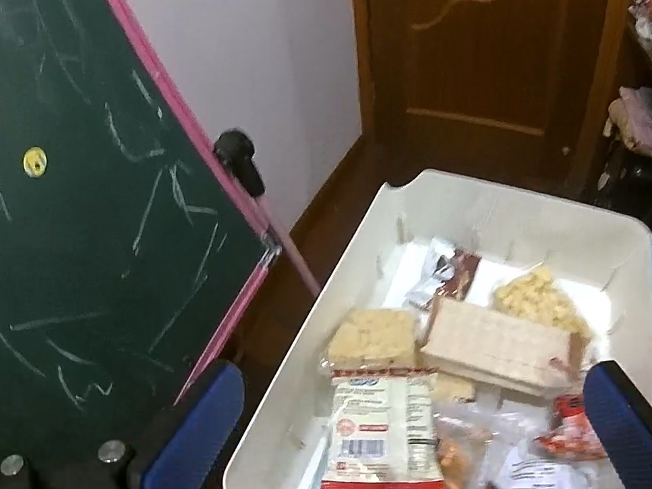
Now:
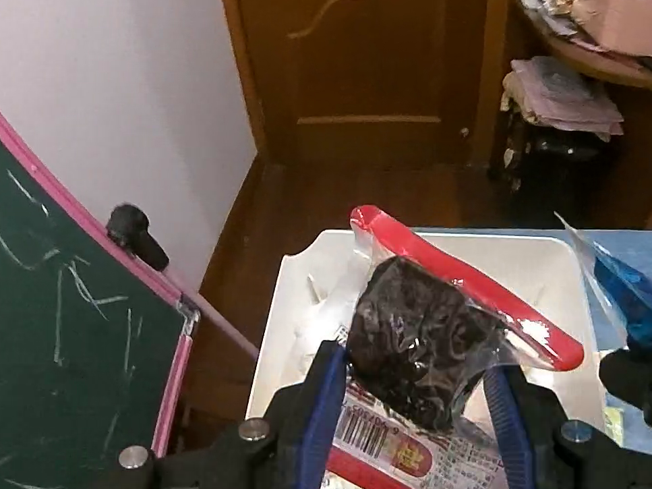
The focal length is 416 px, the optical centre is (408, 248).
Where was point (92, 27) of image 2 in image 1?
out of view
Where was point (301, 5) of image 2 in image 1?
out of view
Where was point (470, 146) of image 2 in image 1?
[569, 165]
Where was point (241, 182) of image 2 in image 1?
[341, 156]
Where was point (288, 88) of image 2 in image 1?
[403, 76]
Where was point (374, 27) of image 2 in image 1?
[493, 32]
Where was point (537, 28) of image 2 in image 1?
[647, 57]
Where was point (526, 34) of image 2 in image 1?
[637, 63]
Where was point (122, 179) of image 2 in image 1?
[230, 122]
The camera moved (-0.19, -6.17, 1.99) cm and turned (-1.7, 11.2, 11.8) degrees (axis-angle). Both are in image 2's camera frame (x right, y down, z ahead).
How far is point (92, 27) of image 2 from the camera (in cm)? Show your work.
Same point in image 1: out of view, so can't triangulate
Depth by eye ≈ 55.6 cm
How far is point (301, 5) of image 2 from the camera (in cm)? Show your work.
Same point in image 1: out of view, so can't triangulate
Depth by eye ≈ 114.1 cm
